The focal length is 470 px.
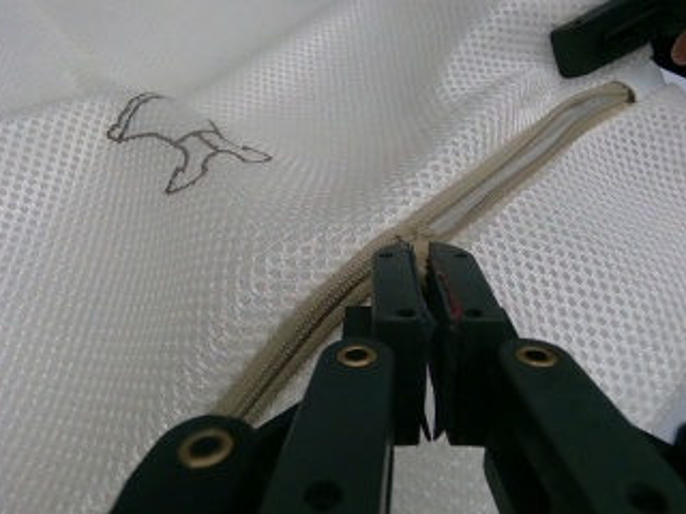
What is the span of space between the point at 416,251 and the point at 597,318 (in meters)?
0.073

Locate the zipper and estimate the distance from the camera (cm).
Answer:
(530, 155), 18.8 cm

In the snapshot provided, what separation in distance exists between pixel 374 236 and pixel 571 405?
98 millimetres

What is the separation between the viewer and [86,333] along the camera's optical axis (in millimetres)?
180

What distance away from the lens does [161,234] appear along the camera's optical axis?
20.0cm

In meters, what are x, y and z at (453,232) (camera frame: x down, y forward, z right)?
(-0.009, 0.162, 0.039)

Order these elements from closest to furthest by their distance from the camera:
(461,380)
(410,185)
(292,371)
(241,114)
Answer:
(461,380)
(292,371)
(410,185)
(241,114)

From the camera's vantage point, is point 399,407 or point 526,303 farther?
point 526,303

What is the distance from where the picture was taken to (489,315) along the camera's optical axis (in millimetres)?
77

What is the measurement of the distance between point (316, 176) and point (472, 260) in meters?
0.125

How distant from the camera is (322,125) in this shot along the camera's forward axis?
256mm

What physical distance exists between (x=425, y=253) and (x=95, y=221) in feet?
0.499

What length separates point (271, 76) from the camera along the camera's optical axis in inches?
10.69

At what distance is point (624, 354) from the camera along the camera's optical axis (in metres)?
0.146

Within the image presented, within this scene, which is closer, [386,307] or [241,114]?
[386,307]

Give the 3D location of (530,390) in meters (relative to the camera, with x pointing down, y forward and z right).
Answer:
(0.018, 0.062, 0.026)

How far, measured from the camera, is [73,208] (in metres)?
0.206

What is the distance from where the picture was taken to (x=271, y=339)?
0.449ft
